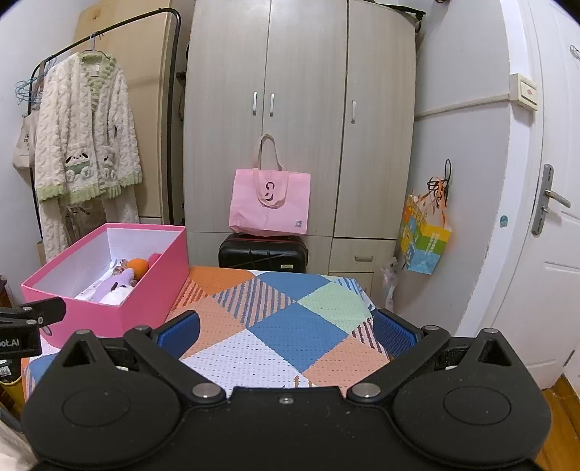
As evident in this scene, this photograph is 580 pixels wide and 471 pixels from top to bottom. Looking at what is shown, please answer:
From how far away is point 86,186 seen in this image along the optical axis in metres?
0.826

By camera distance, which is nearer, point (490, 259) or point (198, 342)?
point (198, 342)

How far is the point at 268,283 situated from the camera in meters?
0.555

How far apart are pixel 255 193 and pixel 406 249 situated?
632 mm

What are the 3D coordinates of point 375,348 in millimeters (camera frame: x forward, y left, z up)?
(387, -140, -150)

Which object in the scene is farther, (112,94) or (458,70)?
(112,94)

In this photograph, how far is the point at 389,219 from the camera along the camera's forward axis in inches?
48.90

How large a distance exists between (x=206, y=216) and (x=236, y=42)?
2.651 feet

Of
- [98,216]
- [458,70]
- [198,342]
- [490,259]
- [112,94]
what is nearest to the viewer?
[198,342]

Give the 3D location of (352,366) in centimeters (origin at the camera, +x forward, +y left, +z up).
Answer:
(35.1, -9.5, -16.1)

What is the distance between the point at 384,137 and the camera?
1.082 metres

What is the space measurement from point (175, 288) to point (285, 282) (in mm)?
224

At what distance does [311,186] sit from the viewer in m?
1.162

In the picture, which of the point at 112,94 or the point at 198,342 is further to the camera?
the point at 112,94

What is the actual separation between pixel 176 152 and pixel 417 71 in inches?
51.61

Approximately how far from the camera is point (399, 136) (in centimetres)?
108.1

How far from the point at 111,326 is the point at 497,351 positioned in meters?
0.349

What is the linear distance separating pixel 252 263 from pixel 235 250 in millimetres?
85

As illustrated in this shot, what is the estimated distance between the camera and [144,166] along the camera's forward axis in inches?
46.51

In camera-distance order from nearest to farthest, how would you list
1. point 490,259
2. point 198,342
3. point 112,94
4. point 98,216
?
point 198,342 < point 490,259 < point 112,94 < point 98,216

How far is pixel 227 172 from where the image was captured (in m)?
1.117

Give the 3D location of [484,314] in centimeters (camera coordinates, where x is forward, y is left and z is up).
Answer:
(68.2, -64.0, -20.1)

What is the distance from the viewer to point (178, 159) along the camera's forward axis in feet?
4.199
